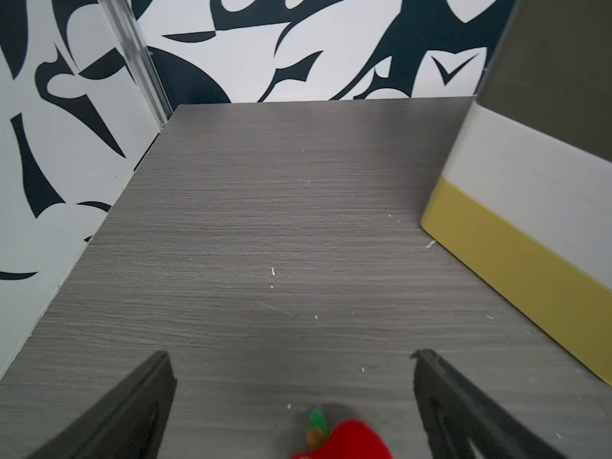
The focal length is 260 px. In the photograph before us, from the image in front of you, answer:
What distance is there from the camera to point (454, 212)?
0.846ft

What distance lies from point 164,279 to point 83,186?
9.17 inches

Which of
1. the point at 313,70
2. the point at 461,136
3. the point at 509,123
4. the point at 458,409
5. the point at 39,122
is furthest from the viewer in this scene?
the point at 313,70

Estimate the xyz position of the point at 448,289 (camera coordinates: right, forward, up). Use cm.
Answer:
(14.3, 27.2, -5.6)

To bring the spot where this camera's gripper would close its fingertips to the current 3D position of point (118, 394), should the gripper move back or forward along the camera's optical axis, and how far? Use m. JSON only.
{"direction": "back", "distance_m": 0.027}

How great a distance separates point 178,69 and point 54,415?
54.4 cm

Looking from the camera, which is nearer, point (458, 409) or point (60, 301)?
point (458, 409)

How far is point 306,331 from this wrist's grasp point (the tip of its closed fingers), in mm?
157

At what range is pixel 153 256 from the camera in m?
0.303

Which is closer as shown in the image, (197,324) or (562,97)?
(562,97)

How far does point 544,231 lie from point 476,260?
0.221 ft

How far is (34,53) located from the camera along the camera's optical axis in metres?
0.303

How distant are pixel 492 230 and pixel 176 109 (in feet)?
1.958

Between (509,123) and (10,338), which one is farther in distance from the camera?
(10,338)

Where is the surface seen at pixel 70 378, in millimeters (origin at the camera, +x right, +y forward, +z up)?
(-217, 225, -128)

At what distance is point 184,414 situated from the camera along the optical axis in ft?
0.681

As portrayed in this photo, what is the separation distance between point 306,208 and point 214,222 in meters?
0.124

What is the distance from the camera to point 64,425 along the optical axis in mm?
205

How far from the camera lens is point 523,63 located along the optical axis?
16.5 cm

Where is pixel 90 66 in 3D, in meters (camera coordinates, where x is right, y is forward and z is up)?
(-0.348, 0.380, 0.245)

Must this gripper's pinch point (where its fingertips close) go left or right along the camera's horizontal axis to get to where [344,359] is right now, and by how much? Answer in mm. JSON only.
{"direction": "right", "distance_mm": 40}

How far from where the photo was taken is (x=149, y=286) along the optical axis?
27.9 cm

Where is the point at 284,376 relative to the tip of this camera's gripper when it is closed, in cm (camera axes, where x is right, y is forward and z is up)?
(-1.3, 12.8, -7.1)

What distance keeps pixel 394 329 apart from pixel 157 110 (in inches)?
23.14

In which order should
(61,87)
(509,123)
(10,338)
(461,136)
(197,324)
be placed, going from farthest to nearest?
(61,87)
(10,338)
(197,324)
(461,136)
(509,123)

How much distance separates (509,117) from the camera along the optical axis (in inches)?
7.29

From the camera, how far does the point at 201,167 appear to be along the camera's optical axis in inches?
16.10
